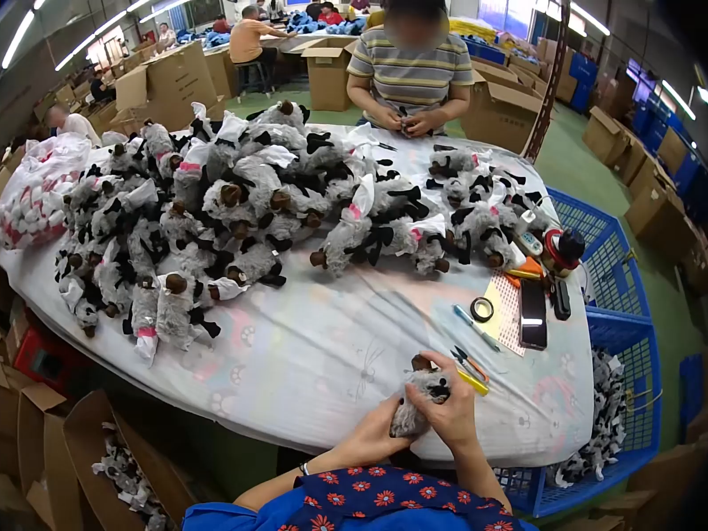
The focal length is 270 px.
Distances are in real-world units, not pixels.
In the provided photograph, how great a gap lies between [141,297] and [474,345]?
717 millimetres

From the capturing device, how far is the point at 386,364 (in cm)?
46.9

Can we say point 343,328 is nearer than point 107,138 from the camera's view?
Yes

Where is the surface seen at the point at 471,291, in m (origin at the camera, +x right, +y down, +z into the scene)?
(0.264, 0.057, 0.566)

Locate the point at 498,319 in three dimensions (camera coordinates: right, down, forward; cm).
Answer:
(32.0, 11.6, 52.8)

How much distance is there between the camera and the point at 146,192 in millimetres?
531

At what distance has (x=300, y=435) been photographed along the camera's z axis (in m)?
0.384

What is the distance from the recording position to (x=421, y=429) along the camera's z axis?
31.6 centimetres

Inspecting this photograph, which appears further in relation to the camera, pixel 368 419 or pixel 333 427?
pixel 333 427

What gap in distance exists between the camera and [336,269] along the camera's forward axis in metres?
0.532

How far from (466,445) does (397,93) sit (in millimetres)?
1027

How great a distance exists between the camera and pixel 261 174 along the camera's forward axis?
19.24 inches

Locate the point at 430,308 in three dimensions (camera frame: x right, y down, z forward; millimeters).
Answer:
(156, 87, 537)

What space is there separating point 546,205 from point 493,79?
2.123 m

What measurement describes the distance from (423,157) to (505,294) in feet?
1.661

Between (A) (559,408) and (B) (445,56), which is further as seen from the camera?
(B) (445,56)

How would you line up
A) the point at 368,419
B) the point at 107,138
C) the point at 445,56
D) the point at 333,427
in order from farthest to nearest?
the point at 107,138 > the point at 445,56 > the point at 333,427 > the point at 368,419

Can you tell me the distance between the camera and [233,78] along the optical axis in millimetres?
2754

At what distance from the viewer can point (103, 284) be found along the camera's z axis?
448mm

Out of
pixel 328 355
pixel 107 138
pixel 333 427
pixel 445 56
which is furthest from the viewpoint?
pixel 107 138

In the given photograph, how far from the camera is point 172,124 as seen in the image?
44.35 inches

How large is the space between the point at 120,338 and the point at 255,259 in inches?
15.69

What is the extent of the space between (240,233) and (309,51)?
2409 millimetres
